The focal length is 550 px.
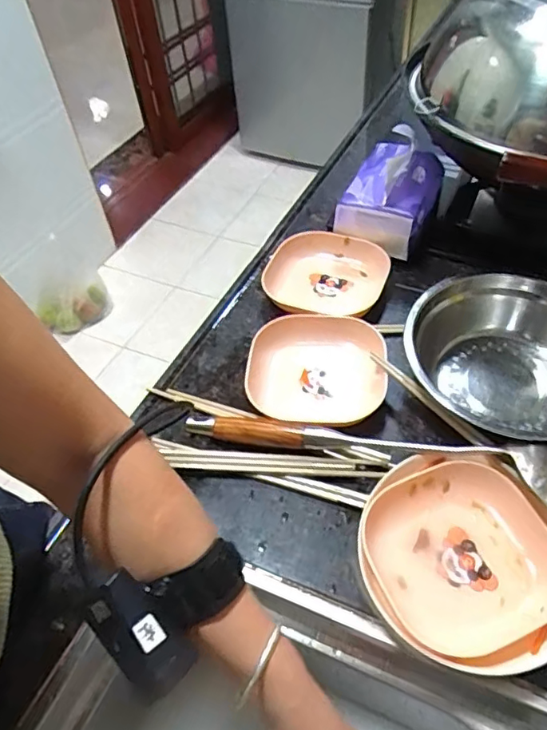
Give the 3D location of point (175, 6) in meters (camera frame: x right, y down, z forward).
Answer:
(-0.355, -1.315, 2.083)

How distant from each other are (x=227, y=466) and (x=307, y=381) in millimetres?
120

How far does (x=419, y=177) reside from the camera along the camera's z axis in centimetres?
66.7

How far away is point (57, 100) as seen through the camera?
1.592 meters

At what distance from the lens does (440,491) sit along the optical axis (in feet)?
1.549

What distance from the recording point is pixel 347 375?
1.860ft

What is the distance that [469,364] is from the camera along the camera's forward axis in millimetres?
592

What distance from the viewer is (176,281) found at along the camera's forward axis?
5.850 feet

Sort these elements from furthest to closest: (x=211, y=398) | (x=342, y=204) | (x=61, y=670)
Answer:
(x=342, y=204) → (x=211, y=398) → (x=61, y=670)

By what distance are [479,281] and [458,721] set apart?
15.80 inches

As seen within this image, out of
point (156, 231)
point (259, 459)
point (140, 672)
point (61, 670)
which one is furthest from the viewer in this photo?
point (156, 231)

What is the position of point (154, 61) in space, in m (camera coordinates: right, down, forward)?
(-0.430, -1.108, 2.080)

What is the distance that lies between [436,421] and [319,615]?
0.682 ft

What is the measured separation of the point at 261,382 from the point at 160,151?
1918mm

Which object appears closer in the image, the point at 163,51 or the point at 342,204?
the point at 342,204

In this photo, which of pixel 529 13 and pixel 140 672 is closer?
pixel 140 672

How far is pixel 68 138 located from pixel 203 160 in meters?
0.654

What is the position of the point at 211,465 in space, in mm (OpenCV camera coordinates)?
(-57, 93, 523)

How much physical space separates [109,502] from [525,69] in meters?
0.522

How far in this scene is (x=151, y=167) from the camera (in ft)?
7.309

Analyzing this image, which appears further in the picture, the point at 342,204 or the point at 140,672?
the point at 342,204

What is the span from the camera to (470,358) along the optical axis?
0.592 metres

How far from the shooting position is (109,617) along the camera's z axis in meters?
0.319
